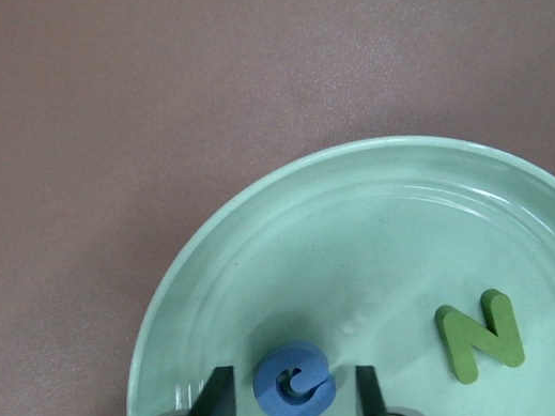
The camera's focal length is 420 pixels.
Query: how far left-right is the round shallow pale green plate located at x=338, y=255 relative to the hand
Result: Probably 1.8cm to the right.
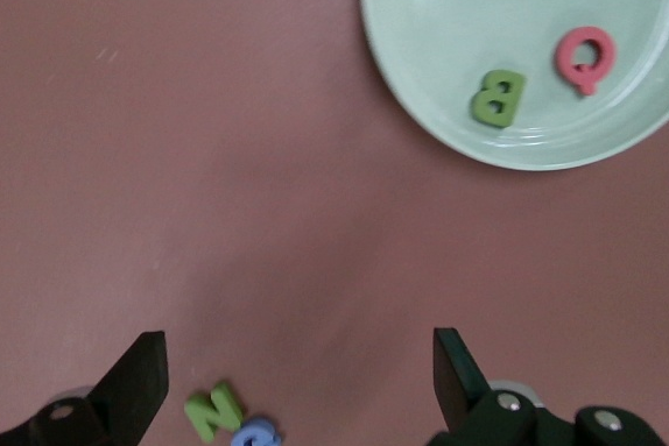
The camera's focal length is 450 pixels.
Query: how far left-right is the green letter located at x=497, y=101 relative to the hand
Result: Probably 10.9cm to the right.
